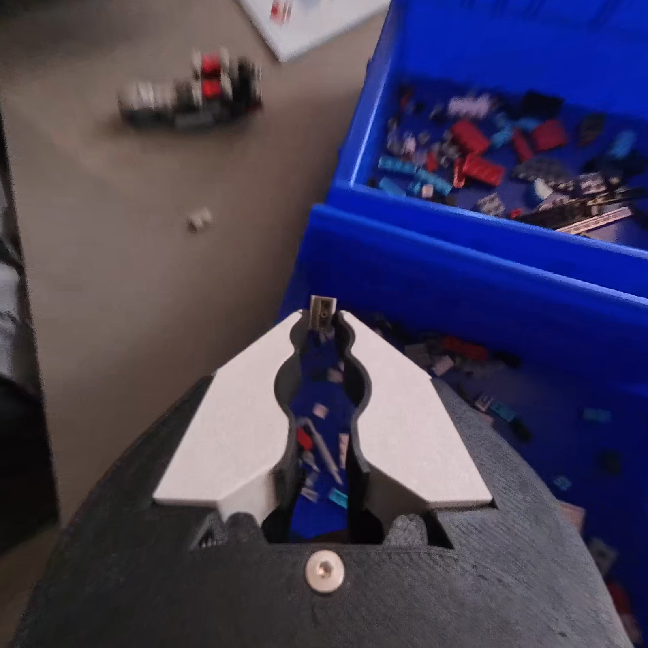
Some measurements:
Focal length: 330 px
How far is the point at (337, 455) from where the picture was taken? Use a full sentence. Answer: The depth at the point at (337, 455) is 232 millimeters.
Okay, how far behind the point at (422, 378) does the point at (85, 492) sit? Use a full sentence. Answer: Relative to the point at (422, 378), the point at (85, 492) is further back by 143 millimeters.
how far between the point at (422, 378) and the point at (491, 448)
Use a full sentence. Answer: Going straight from the point at (422, 378) to the point at (491, 448) covers 27 millimeters.
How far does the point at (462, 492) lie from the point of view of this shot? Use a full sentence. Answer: The camera sees the point at (462, 492) at a depth of 64 millimeters.
